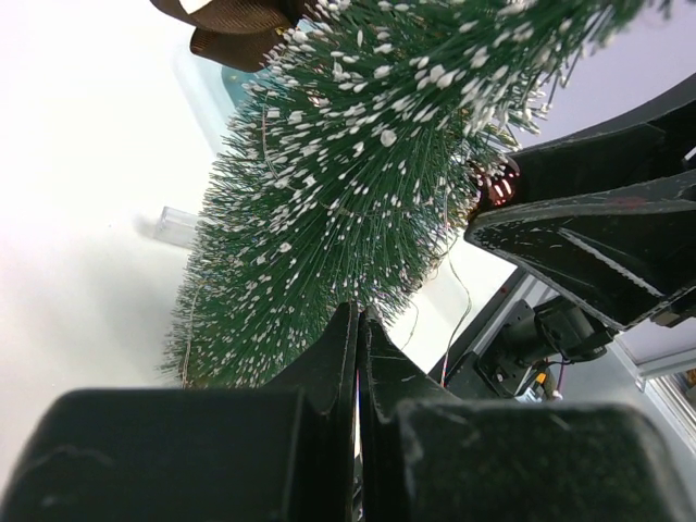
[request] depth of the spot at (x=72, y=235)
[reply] 36.3cm
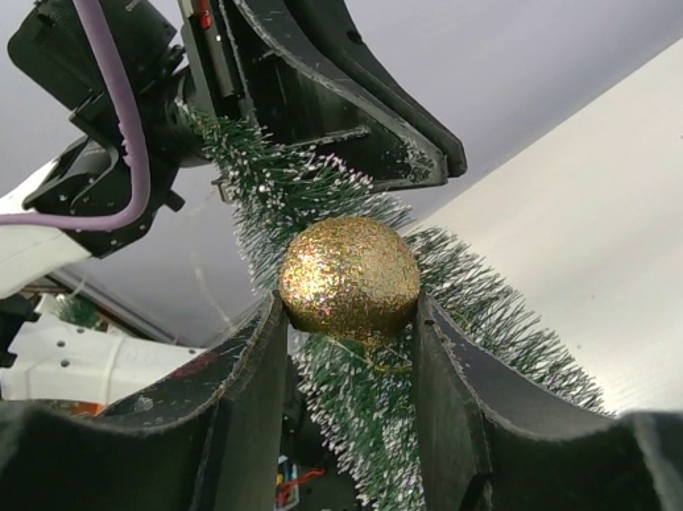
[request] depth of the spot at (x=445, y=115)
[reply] 70.7cm
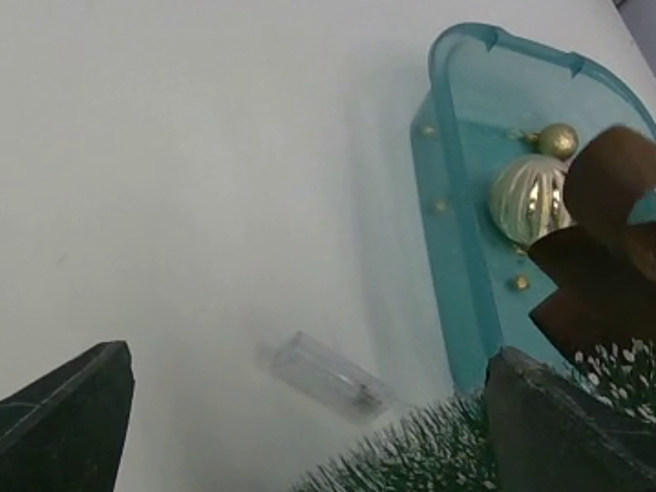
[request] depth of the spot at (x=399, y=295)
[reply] 55.2cm
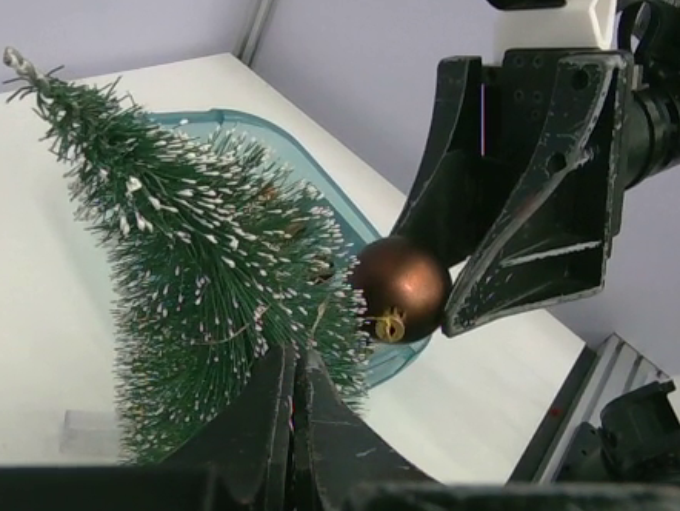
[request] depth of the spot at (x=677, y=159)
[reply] 32.2cm
